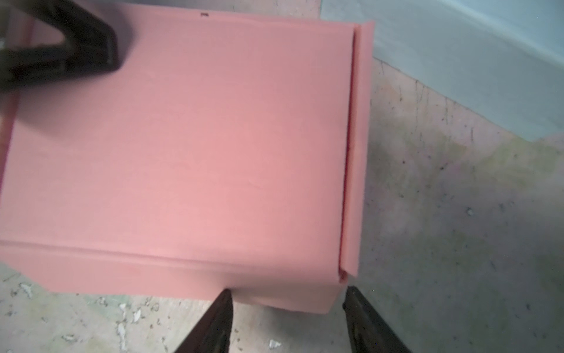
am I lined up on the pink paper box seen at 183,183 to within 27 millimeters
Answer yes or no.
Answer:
No
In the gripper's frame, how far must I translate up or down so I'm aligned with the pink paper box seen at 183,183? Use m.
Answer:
up 0.052
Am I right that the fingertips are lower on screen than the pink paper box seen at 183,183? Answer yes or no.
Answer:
Yes
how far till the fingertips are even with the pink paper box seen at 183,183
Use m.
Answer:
0.011
